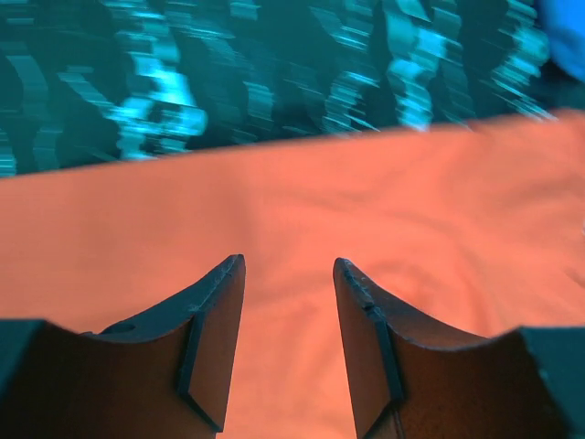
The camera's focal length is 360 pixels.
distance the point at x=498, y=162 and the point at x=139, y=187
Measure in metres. 0.307 metres.
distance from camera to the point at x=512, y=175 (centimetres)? 32.6 centimetres.
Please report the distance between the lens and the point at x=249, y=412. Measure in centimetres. 27.3 centimetres.
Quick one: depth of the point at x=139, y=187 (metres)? 0.256 metres.
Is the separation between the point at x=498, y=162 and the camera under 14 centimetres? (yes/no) No.
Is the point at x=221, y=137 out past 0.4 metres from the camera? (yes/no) No.
